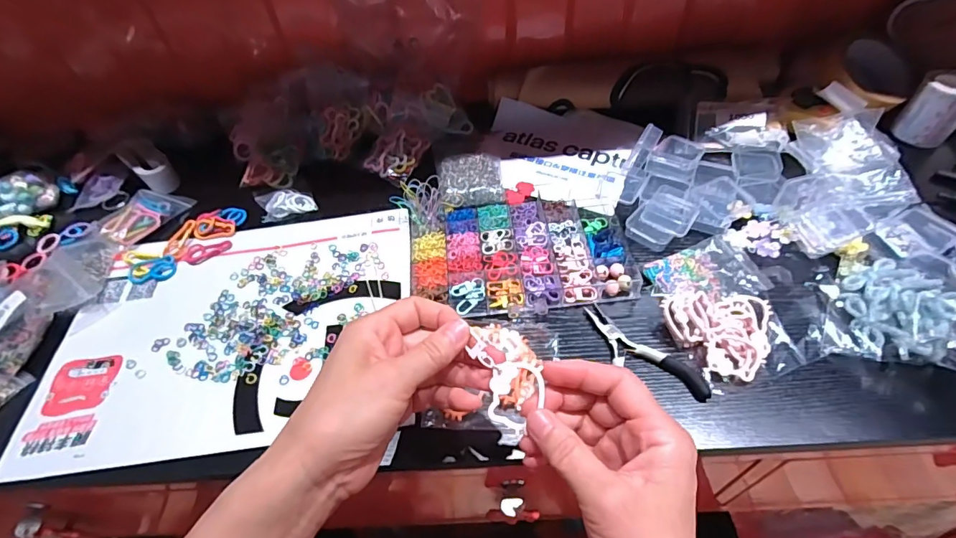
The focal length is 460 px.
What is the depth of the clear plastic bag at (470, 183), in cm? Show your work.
Edge pixels: (438, 180), (501, 180)
Actual size ≈ 7.3 cm
Size in pixels = 501 − 438 = 63 px
Depth = focal length × actual size / size in pixels = 460 × 7.3 / 63 = 53.3 cm
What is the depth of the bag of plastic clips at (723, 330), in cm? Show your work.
Edge pixels: (662, 312), (771, 312)
Actual size ≈ 9.0 cm
Size in pixels = 771 − 662 = 109 px
Depth = focal length × actual size / size in pixels = 460 × 9.0 / 109 = 38.0 cm
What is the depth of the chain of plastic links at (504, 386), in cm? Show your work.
Edge pixels: (475, 326), (512, 444)
Actual size ≈ 7.6 cm
Size in pixels = √((512 − 475)² + (444 − 326)²) = 124 px
Depth = focal length × actual size / size in pixels = 460 × 7.6 / 124 = 28.2 cm
